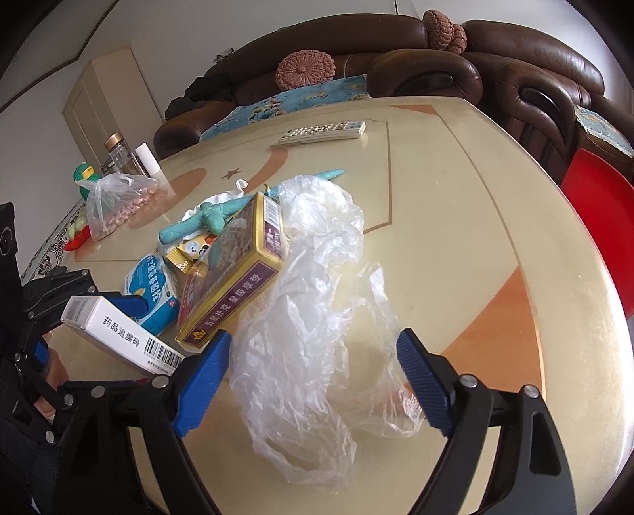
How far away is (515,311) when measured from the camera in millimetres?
111

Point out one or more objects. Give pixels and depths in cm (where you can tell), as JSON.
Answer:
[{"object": "remote", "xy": [323, 131], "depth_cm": 33.5}, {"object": "crumpled clear plastic bag", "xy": [313, 337]}]

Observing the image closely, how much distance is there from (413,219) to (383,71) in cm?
94.3

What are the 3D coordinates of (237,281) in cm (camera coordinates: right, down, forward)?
(-3.5, 0.7, 10.8)

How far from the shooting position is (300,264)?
0.11 metres

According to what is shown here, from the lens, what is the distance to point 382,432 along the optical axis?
0.314 ft

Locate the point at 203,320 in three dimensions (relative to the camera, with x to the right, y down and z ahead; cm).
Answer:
(-6.0, 2.9, 12.2)

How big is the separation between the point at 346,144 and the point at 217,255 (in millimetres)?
276

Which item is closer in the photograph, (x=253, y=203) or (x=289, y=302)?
(x=289, y=302)

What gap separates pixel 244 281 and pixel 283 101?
119.8cm

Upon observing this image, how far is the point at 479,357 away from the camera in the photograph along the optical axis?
103 millimetres

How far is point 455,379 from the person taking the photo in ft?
0.22

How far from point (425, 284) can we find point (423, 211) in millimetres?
76

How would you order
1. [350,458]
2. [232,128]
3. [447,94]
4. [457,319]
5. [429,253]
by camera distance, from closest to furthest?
[350,458]
[457,319]
[429,253]
[447,94]
[232,128]

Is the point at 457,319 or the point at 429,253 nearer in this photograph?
the point at 457,319

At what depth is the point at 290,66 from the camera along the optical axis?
3.547 feet

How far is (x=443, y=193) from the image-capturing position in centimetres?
19.6

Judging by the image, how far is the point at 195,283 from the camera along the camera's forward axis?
140mm
